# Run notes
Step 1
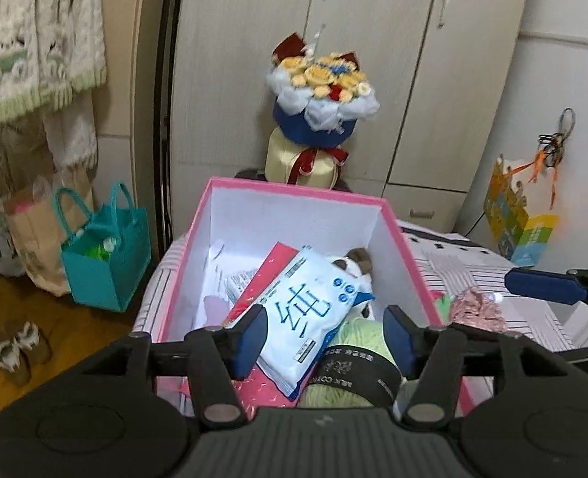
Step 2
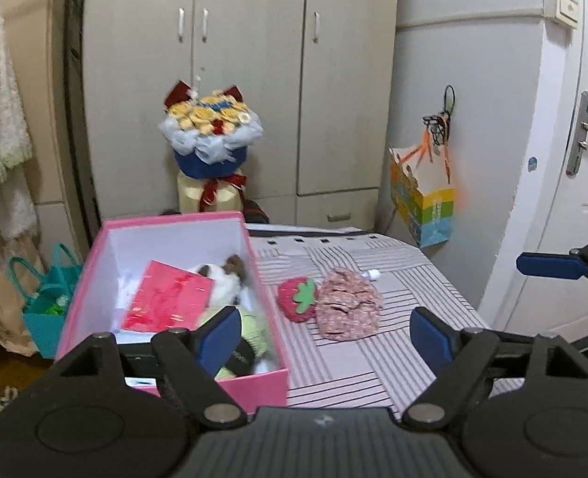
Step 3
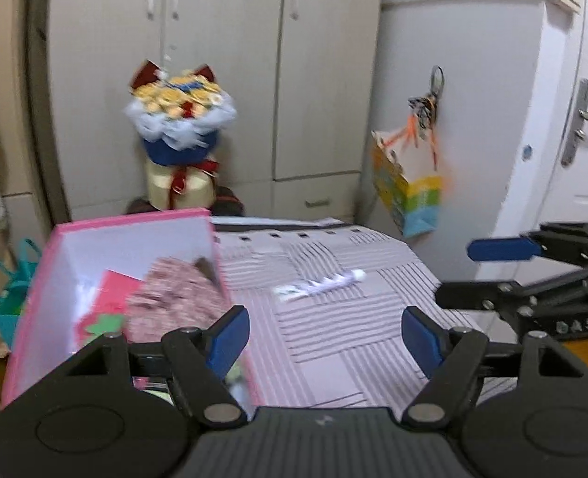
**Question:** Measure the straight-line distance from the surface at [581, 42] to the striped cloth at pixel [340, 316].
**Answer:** About 30.8 inches

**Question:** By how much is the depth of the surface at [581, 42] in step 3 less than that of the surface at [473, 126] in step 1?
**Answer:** 21.7 inches

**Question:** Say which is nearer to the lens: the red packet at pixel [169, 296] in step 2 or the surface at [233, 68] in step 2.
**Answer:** The red packet at pixel [169, 296] in step 2

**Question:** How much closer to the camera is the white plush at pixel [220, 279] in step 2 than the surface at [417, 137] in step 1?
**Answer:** 23.9 inches

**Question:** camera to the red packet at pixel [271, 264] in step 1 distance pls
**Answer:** About 12.8 inches

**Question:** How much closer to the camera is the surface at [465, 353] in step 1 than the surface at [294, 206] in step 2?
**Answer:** 46.3 inches

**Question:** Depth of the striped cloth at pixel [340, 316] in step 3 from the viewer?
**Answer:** About 17.4 inches

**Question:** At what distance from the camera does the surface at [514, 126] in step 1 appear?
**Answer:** About 36.9 inches

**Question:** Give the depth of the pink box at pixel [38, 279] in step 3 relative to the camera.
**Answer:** About 11.4 inches

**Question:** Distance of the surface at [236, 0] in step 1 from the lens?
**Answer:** About 29.9 inches

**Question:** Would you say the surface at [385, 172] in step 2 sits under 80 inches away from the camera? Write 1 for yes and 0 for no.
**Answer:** 1

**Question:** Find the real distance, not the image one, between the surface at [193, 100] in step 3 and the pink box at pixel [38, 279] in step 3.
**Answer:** About 21.9 inches

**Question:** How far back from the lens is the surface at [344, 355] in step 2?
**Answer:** About 16.3 inches

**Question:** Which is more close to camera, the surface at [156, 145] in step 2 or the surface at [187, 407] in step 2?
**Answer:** The surface at [187, 407] in step 2

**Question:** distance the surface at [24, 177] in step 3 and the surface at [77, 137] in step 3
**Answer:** About 12.3 inches

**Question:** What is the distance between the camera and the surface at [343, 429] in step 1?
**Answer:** About 2.2 inches

